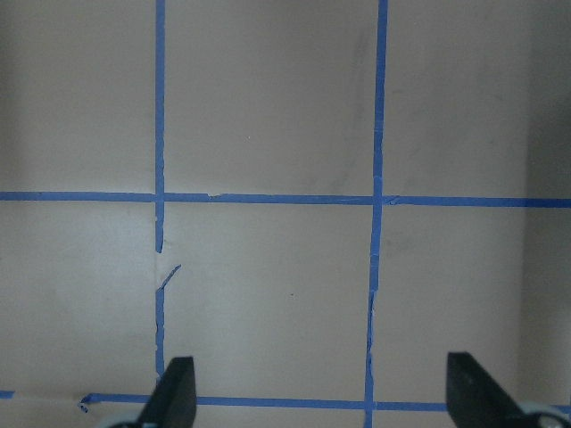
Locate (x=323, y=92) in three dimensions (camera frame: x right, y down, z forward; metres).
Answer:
(0.036, -0.132, 0.458)

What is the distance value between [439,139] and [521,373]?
0.949ft

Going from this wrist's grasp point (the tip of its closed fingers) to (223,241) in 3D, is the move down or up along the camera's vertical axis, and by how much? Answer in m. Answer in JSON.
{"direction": "up", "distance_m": 0.025}

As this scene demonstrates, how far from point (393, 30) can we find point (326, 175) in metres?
0.174

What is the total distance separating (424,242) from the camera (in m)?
0.469

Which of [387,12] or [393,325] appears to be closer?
[387,12]

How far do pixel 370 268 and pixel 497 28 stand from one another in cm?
29.8

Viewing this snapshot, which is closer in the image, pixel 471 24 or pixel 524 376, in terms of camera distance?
pixel 471 24

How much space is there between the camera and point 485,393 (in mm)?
117

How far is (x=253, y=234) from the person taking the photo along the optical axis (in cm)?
47.3

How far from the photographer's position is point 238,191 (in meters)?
0.469

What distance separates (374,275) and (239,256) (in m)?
0.157

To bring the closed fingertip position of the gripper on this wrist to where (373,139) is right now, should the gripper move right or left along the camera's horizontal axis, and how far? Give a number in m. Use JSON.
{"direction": "right", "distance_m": 0.081}

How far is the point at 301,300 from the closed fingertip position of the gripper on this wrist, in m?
0.321

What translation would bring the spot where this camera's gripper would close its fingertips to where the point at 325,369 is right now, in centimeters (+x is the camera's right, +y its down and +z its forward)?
(2.9, 12.6, 32.5)

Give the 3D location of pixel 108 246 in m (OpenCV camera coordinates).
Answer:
(-0.212, 0.041, 0.478)

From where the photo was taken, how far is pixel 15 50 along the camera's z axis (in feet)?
1.515

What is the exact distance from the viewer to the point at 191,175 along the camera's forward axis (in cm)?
46.9

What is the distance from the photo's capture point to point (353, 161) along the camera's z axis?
18.24 inches

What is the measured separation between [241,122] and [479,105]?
26.5 cm

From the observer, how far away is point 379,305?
47.7cm

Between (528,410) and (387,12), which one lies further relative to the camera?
(528,410)

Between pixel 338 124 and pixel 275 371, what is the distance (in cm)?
29.6

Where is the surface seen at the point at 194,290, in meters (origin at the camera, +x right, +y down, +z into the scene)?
(-0.112, 0.092, 0.480)

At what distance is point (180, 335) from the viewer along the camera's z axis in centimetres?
48.5
